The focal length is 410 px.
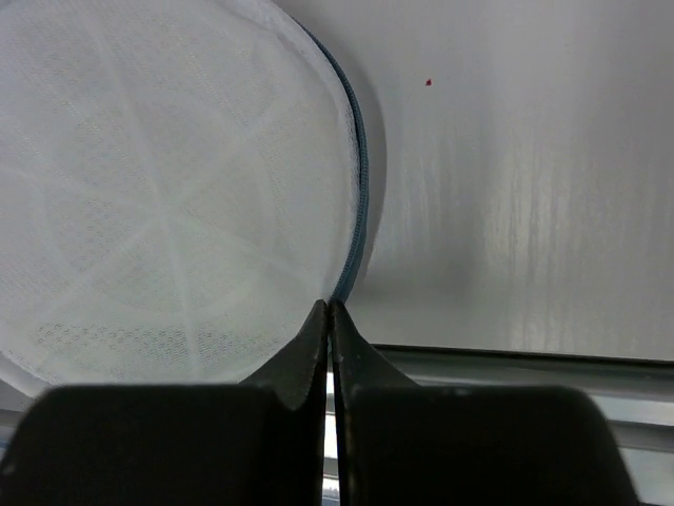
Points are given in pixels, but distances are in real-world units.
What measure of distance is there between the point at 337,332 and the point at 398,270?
0.145 ft

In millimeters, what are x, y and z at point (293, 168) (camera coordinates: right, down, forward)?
(-15, -31, 149)

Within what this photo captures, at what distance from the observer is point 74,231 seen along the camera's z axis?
0.589 feet

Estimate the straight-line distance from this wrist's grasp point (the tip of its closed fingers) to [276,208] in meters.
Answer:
0.04

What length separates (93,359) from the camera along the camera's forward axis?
18.7 cm

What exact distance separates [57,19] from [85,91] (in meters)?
0.03

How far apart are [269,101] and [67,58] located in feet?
0.29

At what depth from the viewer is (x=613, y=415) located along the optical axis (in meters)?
0.14

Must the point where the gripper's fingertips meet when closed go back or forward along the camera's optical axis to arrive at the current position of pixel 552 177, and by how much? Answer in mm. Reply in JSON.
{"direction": "back", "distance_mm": 21}

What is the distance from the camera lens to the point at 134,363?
184 millimetres

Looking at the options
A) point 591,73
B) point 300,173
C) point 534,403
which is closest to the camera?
point 534,403

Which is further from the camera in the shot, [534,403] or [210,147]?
[210,147]

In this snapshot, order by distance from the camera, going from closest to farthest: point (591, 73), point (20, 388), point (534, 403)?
point (534, 403) < point (591, 73) < point (20, 388)

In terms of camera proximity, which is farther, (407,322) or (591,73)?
(407,322)

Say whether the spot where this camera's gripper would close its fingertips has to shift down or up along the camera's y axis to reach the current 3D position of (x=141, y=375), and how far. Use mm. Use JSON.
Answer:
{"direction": "down", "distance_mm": 34}

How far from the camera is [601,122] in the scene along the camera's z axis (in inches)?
4.80

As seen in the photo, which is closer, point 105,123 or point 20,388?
point 105,123

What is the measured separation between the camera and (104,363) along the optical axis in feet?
0.61

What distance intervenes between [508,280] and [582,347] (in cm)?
3.3

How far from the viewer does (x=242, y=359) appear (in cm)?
17.0

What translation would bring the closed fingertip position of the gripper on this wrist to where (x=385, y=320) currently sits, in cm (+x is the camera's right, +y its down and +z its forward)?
(2.1, 0.4, 0.4)

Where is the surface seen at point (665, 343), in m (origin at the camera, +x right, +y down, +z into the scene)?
(0.105, 0.028, 0.129)

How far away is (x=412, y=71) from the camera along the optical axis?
133mm

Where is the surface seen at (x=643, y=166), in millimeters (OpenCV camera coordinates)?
(92, -26, 121)

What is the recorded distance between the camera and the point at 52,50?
0.16 meters

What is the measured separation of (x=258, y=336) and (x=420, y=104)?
0.348ft

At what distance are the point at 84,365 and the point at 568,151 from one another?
0.704 feet
